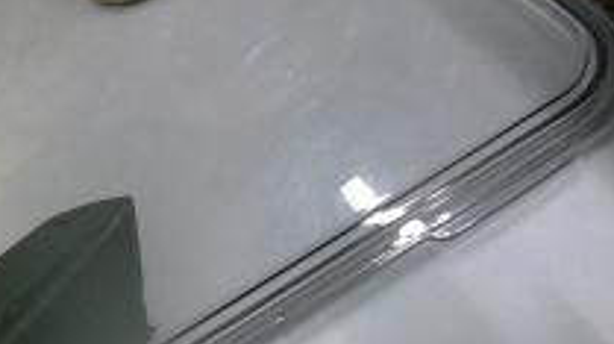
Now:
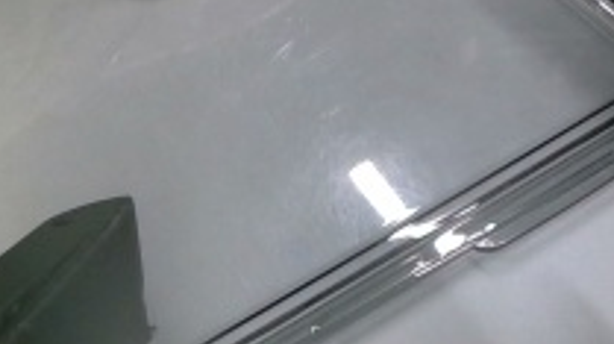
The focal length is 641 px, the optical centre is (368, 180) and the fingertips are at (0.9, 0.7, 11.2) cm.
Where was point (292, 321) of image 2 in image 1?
[258, 312]
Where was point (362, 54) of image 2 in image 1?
[325, 59]
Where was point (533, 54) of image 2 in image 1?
[485, 54]
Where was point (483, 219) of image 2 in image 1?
[441, 208]
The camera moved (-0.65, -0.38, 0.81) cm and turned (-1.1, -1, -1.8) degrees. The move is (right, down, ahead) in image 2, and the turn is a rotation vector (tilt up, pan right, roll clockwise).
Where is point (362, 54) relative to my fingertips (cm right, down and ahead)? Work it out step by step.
Same point in image 1: (325, 59)
Lens distortion: small
Corrected for the turn = (325, 59) rotated by (1.1, 1, 1.8) degrees = (340, 45)
Shift in x = 340 - 362 = -22 px
Pixels from centre = 340 - 368 = -28 px
Depth = (focal length * move right - pixels from centre * move ahead) / shift = (641 * (-0.65) - (-28) * 0.81) / (-22) = (-416.65 - (-22.68)) / (-22) = -393.97 / (-22) = 17.9 cm
Right of the camera = (x - centre x) * depth / focal length = (362 - 368) * 17.9 / 641 = -0.2 cm
Down from the camera = (y - centre y) * depth / focal length = (54 - 180) * 17.9 / 641 = -3.5 cm
Offset = (right, down, depth) - fingertips = (-0.2, -3.5, 17.9) - (0.9, 0.7, 11.2) = (-1.1, -4.2, 6.7) cm
Is that point where the fingertips would close? no
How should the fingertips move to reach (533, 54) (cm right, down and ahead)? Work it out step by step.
Same point in image 1: (485, 54)
Lens distortion: small
Corrected for the turn = (485, 54) rotated by (1.1, 1, 1.8) degrees = (501, 45)
Shift in x = 501 - 533 = -32 px
Pixels from centre = 501 - 368 = 133 px
Depth = (focal length * move right - pixels from centre * move ahead) / shift = (641 * (-0.65) - 133 * 0.81) / (-32) = (-416.65 - 107.73) / (-32) = -524.38 / (-32) = 16.4 cm
Right of the camera = (x - centre x) * depth / focal length = (533 - 368) * 16.4 / 641 = 4.2 cm
Down from the camera = (y - centre y) * depth / focal length = (54 - 180) * 16.4 / 641 = -3.2 cm
Offset = (right, down, depth) - fingertips = (4.2, -3.2, 16.4) - (0.9, 0.7, 11.2) = (3.3, -3.9, 5.2) cm
Is that point where the fingertips would close? no
